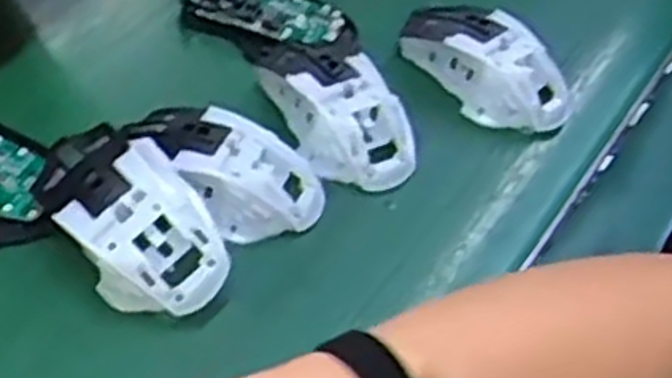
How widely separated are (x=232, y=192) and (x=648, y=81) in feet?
0.983

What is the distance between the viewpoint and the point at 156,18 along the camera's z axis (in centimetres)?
65.0

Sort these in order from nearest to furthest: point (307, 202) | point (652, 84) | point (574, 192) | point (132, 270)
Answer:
point (132, 270), point (307, 202), point (574, 192), point (652, 84)

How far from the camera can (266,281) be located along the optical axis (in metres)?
0.534

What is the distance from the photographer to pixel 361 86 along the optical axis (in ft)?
1.898

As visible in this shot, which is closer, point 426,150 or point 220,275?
point 220,275

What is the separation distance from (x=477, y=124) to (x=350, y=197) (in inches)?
3.97

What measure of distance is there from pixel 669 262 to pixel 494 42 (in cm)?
20.0

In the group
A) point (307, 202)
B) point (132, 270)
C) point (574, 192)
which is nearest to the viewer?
point (132, 270)

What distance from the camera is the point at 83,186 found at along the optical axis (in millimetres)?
497

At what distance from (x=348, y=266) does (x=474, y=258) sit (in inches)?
2.77

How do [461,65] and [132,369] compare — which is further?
[461,65]

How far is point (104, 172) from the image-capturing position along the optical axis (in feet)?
1.624

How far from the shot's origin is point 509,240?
581 mm

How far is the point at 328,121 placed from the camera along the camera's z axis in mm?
568

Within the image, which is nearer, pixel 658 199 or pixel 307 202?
pixel 307 202

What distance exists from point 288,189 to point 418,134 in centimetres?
8.4

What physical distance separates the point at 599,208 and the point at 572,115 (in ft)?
0.222

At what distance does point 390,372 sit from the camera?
1.294ft

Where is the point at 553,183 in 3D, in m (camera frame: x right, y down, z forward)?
(0.124, -0.003, 0.605)

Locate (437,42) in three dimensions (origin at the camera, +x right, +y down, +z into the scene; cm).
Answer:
(6.0, -8.7, 62.8)

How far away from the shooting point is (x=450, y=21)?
634 mm

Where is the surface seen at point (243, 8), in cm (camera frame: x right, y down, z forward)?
(-5.8, -11.3, 64.9)
